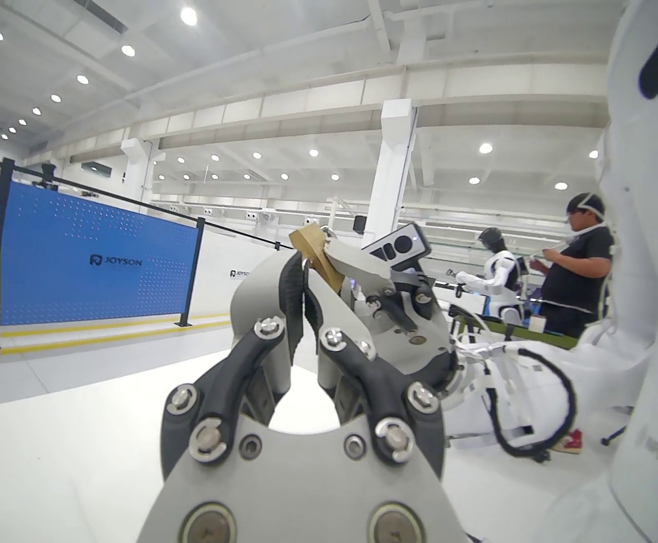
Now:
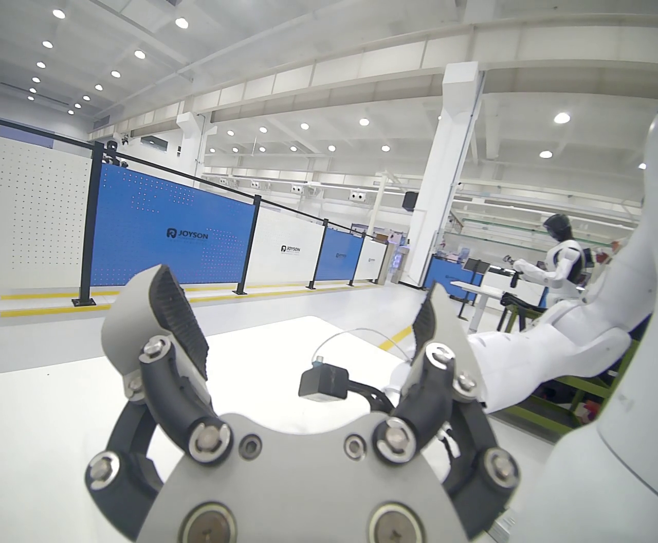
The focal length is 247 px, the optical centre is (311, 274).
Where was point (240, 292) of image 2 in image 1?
[184, 323]
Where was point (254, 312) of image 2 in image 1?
[200, 344]
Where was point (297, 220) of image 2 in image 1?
[251, 244]
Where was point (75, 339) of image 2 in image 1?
out of view
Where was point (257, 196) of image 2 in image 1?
[201, 219]
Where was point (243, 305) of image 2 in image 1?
[187, 337]
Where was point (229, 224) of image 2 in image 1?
[169, 250]
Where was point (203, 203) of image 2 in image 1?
[138, 226]
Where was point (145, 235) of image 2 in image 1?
[64, 263]
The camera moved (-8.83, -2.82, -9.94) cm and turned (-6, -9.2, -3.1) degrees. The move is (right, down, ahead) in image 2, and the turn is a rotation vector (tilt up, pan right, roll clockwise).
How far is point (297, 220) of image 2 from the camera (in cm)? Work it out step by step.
Match in image 1: (251, 244)
Lens distortion: small
With the camera's turn undone = (251, 244) rotated by (6, 9.2, 3.1) degrees = (293, 216)
Parallax in x = 293 − 297 = -4 px, too small to triangulate
Depth ≈ 332.5 cm
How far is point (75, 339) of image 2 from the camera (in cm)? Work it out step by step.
Match in image 1: out of view, so can't triangulate
Depth ≈ 132.0 cm
